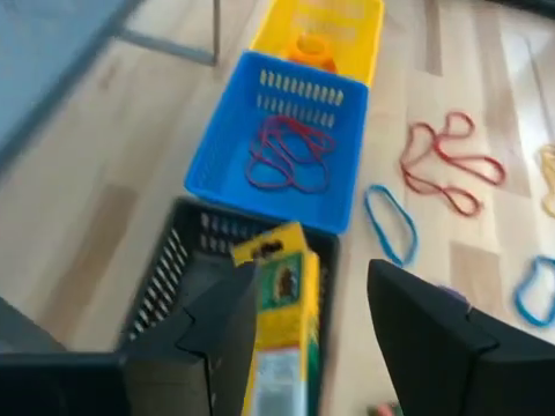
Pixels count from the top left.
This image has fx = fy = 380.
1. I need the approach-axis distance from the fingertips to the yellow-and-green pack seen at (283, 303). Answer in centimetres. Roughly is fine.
Approximately 10 cm.
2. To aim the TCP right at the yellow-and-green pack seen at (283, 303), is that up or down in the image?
Down.
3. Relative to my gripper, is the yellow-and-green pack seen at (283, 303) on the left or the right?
Left.
